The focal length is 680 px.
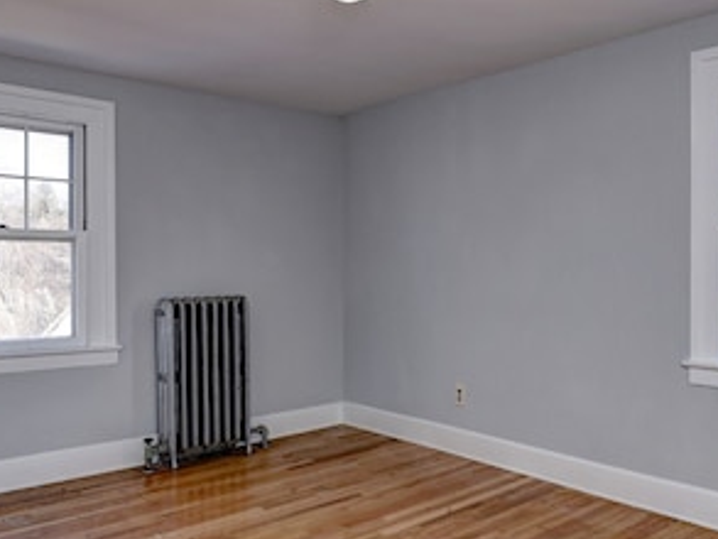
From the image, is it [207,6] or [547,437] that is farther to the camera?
[547,437]

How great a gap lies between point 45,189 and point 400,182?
2179mm

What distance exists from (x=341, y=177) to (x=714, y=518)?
3586 mm

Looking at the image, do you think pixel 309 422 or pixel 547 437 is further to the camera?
pixel 309 422

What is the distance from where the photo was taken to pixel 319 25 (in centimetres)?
342

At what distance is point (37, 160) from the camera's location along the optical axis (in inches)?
172

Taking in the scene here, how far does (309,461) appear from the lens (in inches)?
175

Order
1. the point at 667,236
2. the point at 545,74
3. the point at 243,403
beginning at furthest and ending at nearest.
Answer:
the point at 243,403, the point at 545,74, the point at 667,236

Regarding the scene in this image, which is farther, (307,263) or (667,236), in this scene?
(307,263)

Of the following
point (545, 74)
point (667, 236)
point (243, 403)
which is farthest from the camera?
point (243, 403)

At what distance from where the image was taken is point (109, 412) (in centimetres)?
450

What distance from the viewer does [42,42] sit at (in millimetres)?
3903

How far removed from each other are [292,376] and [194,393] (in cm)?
83

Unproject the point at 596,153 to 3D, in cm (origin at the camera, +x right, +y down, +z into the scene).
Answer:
(130, -63, 354)

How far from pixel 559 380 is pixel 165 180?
281 centimetres

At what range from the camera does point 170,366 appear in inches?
180

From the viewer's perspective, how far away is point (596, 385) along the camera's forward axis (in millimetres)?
3548

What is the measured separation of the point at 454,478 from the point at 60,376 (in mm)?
2377

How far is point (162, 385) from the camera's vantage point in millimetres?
4632

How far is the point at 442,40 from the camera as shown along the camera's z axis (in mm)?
3578

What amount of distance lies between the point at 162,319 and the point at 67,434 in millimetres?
834

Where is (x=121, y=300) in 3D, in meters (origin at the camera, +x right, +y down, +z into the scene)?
(-1.42, 0.19, 4.54)

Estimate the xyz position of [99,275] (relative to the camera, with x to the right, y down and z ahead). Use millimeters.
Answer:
(-1517, 36, 4470)
